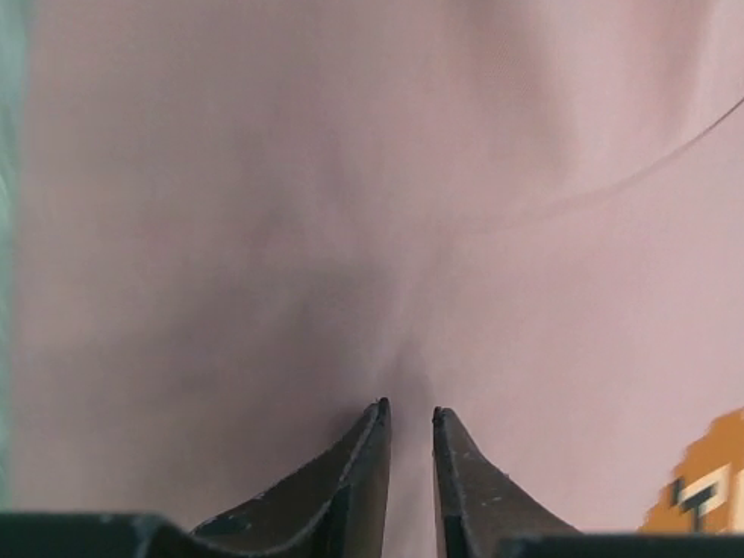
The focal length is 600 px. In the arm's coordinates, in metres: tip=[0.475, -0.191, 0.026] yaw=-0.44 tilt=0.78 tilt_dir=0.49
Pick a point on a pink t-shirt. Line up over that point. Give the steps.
Pink t-shirt: pixel (505, 203)
Spot straight below the gripper: (399, 410)
Offset right in the picture ≈ 0.030 m
Offset up in the picture ≈ 0.052 m
Picture right, in the arm's axes = (cos(yaw), sin(yaw)) = (cos(-0.44), sin(-0.44)) = (0.905, -0.426)
Picture up, in the arm's axes = (-sin(yaw), cos(yaw)) = (0.426, 0.905)
Move = offset right * picture right + offset up * picture up = 0.030 * (0.905, -0.426) + 0.052 * (0.426, 0.905) = (0.049, 0.034) m
Goal = tip + move = (0.475, -0.191) + (0.049, 0.034) = (0.524, -0.157) m
Length of the move = sqrt(0.049^2 + 0.034^2) = 0.060 m
Lined up already (within 0.02 m)? 0.060 >= 0.02, so no
